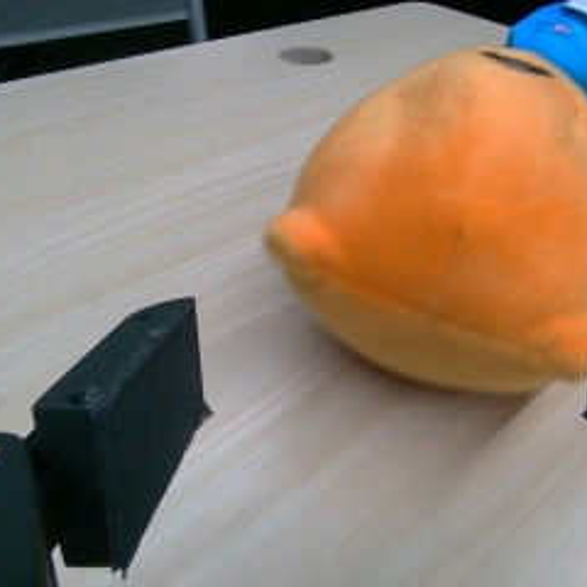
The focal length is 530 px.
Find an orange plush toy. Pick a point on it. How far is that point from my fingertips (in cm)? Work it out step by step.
Where the fingertips would meet: pixel (394, 329), depth: about 11.4 cm
Orange plush toy: pixel (456, 233), depth: about 15.0 cm
Ahead = object depth - fingertip depth = 15.0 - 11.4 = 3.6 cm
Right of the fingertips: about 2.0 cm
Down from the fingertips: about -2.4 cm
Straight-line distance = sqrt(ahead^2 + right^2 + down^2) = sqrt(3.6^2 + 2.0^2 + (-2.4)^2) = 4.8 cm
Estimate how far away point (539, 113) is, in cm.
16.5
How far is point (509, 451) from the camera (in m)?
0.19
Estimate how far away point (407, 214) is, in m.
0.15
